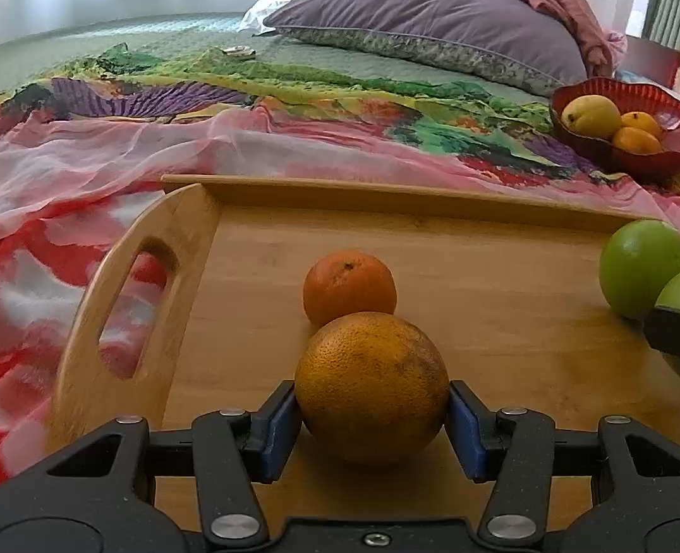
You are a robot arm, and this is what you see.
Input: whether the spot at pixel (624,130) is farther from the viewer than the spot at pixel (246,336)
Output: yes
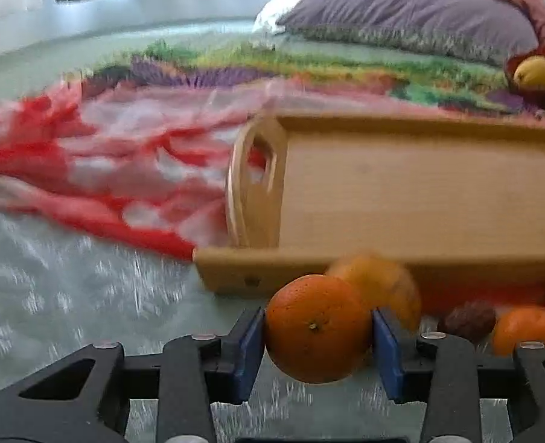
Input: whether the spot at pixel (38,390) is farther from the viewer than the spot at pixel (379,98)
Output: no
